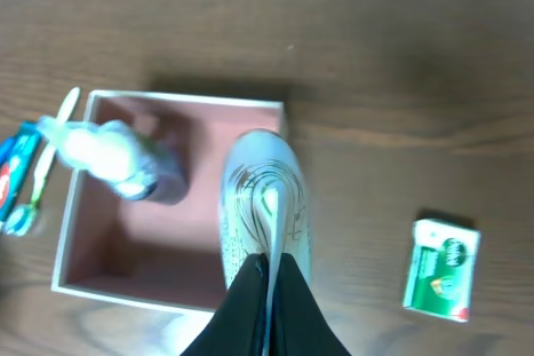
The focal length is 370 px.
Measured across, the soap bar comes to 5.8 cm.
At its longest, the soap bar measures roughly 8.6 cm.
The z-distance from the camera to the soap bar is 35.9 cm.
